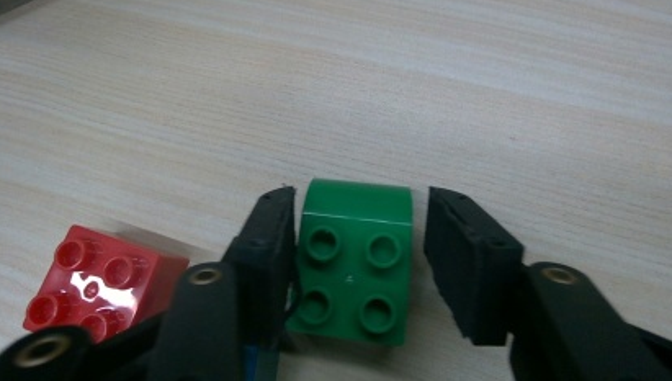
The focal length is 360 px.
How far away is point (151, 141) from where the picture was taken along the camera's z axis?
0.442 feet

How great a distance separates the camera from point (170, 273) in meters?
0.11

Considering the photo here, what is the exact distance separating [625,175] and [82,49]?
0.700 feet

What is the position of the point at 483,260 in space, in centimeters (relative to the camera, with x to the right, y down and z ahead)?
(2.8, 1.3, 6.8)

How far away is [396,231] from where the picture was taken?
0.279 feet

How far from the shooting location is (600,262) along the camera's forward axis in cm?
11.3

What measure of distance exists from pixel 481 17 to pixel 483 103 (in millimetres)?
38

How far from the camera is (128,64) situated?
0.14 metres

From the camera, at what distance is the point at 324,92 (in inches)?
5.32

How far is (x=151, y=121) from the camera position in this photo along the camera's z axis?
0.14m

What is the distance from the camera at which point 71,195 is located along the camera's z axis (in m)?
0.13

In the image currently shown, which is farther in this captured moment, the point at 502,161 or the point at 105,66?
the point at 105,66

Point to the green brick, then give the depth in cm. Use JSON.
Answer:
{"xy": [357, 260], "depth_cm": 8.6}

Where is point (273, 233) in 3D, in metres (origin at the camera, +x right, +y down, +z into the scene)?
(-0.013, 0.009, 0.075)

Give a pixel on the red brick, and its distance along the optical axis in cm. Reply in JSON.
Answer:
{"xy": [95, 282], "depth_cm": 10.2}

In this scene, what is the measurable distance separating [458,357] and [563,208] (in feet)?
0.20

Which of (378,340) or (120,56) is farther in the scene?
(120,56)

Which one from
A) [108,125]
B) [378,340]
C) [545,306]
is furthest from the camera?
[108,125]

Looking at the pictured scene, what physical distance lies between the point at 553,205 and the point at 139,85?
160mm
